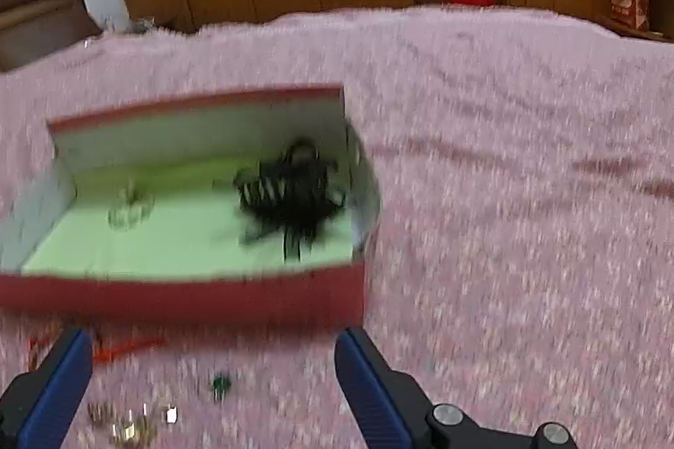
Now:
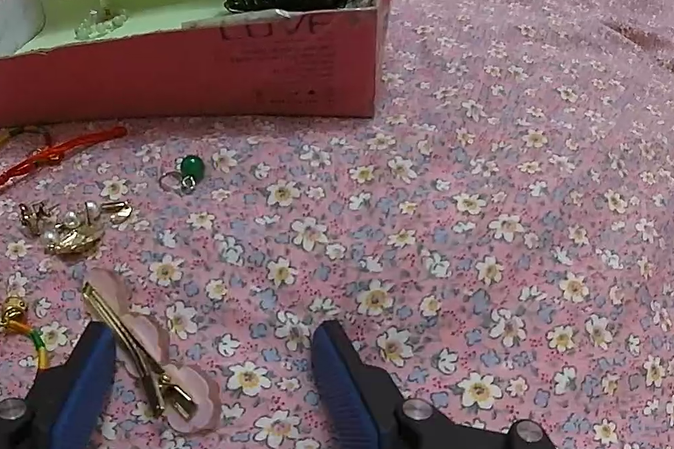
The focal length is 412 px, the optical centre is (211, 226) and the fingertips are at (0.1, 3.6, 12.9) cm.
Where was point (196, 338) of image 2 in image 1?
out of view
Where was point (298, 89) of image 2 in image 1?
[302, 314]
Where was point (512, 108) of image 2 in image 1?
[477, 305]
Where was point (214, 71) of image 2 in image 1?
[236, 304]
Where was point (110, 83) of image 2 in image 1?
[152, 306]
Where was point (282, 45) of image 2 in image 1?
[290, 289]
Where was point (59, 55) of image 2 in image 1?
[109, 286]
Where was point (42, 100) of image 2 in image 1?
[91, 306]
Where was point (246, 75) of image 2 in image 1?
[261, 306]
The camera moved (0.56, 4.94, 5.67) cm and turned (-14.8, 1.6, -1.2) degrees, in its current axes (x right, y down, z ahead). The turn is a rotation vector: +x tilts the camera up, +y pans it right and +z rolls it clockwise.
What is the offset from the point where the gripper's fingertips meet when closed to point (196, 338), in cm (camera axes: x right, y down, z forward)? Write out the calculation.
Match in image 1: out of view, so can't triangulate
Estimated depth: about 11.3 cm
Right of the camera = (x - centre x) * depth / focal length = (196 - 211) * 11.3 / 412 = -0.4 cm
Down from the camera = (y - centre y) * depth / focal length = (338 - 226) * 11.3 / 412 = 3.1 cm
From the fingertips = (right, down, depth) - fingertips = (-0.4, 3.1, 11.3) - (0.1, 3.6, 12.9) = (-0.5, -0.5, -1.6) cm
Would the fingertips close on that exact spot? yes
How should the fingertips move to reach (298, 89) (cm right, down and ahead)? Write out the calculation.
Match in image 1: (302, 314)
Lens distortion: too large to triangulate
Estimated depth: about 16.3 cm
Right of the camera: about 3.6 cm
Down from the camera: about -5.7 cm
From the fingertips = (right, down, depth) - fingertips = (3.6, -5.7, 16.3) - (0.1, 3.6, 12.9) = (3.5, -9.3, 3.4) cm
Would the fingertips close on that exact spot? no
